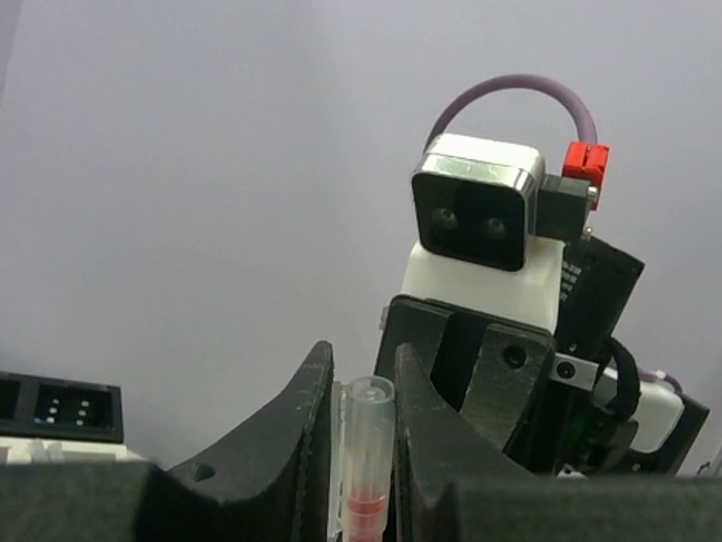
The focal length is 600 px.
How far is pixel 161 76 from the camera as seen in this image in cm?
77.9

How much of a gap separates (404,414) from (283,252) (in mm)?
683

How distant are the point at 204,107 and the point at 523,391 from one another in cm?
68.5

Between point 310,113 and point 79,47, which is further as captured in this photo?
point 79,47

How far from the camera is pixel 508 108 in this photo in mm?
675

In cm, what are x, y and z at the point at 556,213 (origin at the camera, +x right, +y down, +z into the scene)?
(6.5, -1.9, 19.6)

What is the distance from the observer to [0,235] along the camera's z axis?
881 millimetres

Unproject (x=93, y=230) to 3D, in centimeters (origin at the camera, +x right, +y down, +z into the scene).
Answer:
(-36.5, -5.4, 84.1)

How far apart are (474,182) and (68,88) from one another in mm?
785

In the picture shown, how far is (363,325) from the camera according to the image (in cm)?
76.0

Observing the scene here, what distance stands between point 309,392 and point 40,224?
87.0cm

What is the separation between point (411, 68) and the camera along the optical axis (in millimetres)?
698

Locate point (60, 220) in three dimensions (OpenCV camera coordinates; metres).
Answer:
(-0.413, -0.070, 0.851)

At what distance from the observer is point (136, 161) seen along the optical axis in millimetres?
807

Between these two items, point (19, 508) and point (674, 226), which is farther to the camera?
point (674, 226)

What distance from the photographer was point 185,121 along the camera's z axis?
2.560 ft

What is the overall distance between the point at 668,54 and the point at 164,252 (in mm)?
653

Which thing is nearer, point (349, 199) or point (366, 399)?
point (366, 399)

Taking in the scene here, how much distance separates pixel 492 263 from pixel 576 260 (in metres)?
0.068

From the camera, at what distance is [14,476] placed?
0.036 m

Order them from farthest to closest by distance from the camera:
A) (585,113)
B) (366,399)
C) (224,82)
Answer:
(224,82) > (585,113) > (366,399)

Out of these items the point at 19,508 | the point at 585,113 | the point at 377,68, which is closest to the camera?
the point at 19,508

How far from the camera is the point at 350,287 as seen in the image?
0.758 metres
